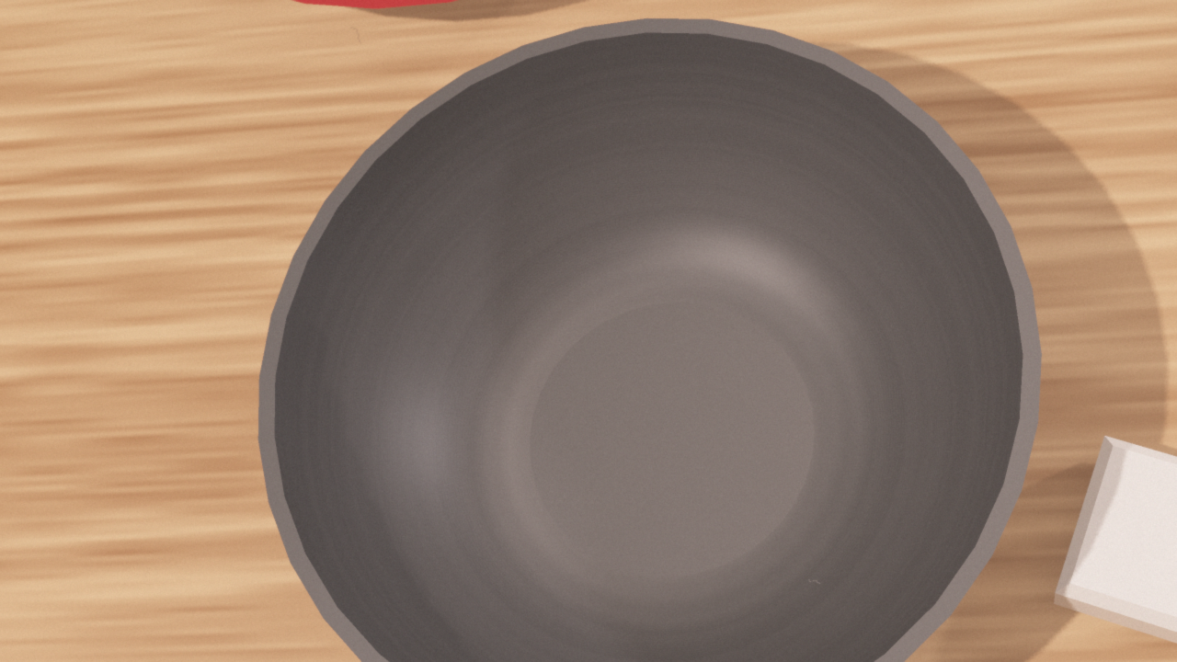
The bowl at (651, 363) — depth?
37.9 centimetres
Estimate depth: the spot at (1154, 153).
37.9 centimetres
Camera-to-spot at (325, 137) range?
41.5 centimetres
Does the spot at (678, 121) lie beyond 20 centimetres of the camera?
yes
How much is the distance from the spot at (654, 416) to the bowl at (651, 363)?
1.1 centimetres
